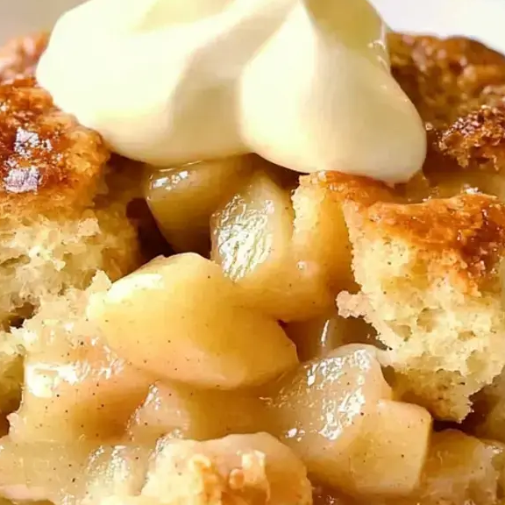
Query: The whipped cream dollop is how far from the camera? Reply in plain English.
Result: Close to 28 centimetres.
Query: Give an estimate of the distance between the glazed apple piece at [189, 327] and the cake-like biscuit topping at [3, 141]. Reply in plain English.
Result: 5 centimetres or so.
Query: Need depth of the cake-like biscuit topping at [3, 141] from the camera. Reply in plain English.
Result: I'd estimate 29 centimetres.
